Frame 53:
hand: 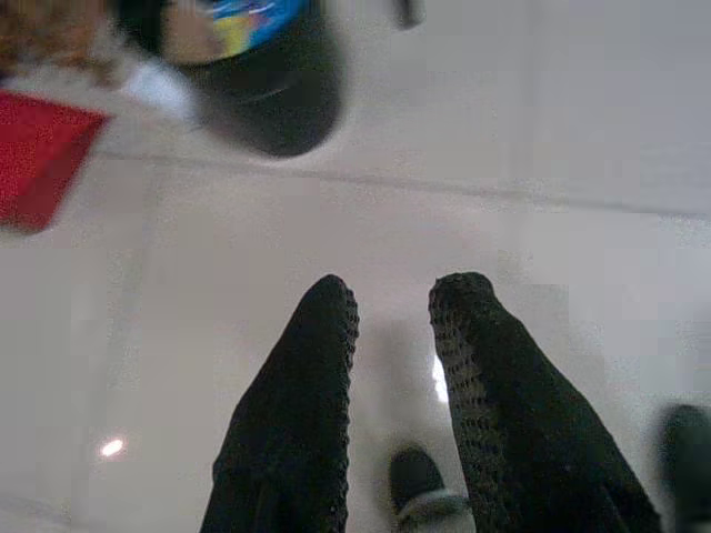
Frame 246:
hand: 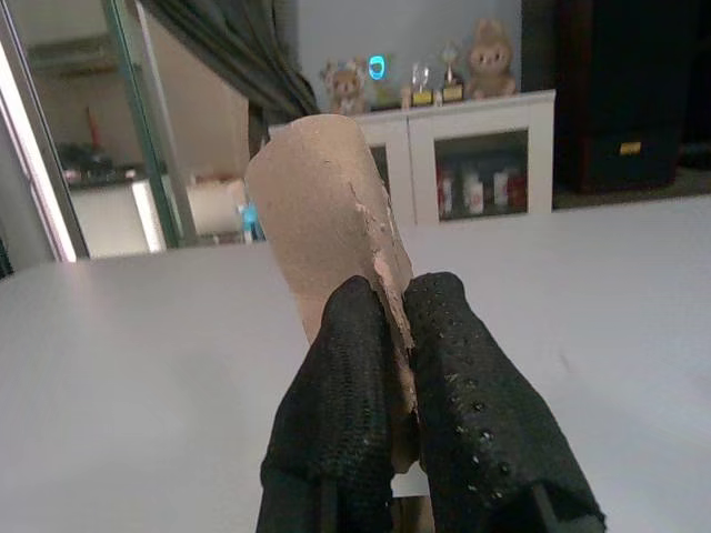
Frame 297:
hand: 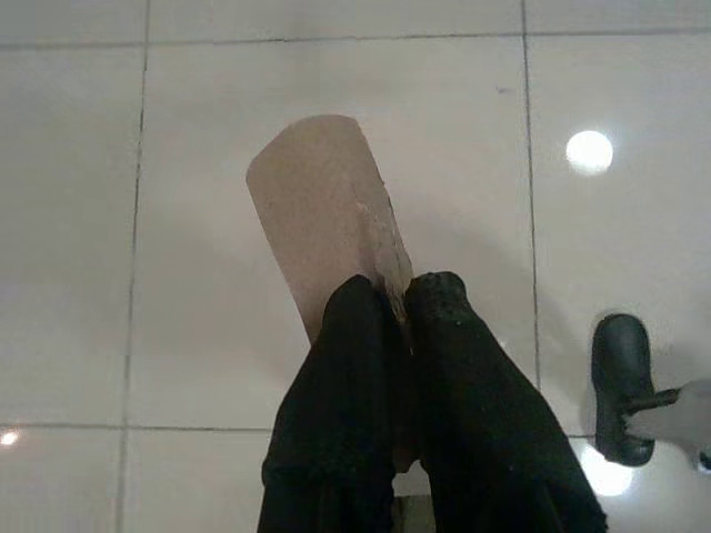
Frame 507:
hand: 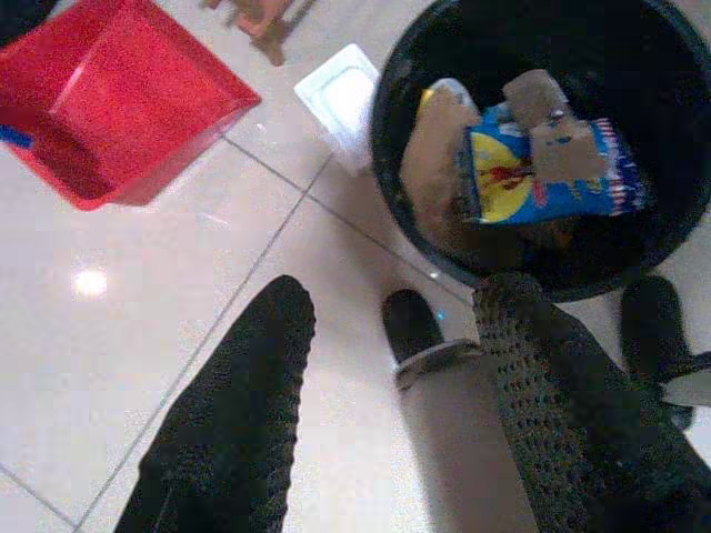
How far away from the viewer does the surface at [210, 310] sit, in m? That's 0.592m.
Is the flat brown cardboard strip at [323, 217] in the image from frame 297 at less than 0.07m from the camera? no
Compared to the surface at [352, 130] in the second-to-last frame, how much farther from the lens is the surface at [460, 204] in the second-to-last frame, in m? Looks like 0.432m.
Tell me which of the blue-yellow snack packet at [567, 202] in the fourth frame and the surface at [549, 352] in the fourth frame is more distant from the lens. The blue-yellow snack packet at [567, 202] in the fourth frame is farther.
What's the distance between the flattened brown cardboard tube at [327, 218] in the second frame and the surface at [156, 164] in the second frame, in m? Straight line: 1.397m.
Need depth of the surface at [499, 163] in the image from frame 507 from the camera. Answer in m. I'd say 0.429m.
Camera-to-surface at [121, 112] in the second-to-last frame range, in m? About 0.585m from the camera.
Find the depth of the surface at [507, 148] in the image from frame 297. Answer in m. Somewhere near 0.554m.
